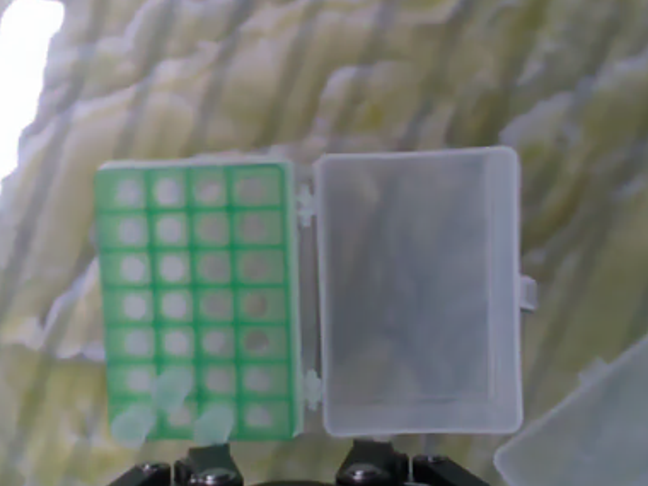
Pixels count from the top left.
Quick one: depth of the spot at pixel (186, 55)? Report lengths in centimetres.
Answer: 45.6 centimetres
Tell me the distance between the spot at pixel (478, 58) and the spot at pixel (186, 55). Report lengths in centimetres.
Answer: 17.0 centimetres
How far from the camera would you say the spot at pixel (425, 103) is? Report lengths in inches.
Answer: 17.6 inches
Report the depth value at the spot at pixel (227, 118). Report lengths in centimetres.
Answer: 45.9 centimetres
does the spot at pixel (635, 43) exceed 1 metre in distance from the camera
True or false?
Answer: false
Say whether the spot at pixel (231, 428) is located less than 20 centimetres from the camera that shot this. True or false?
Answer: false
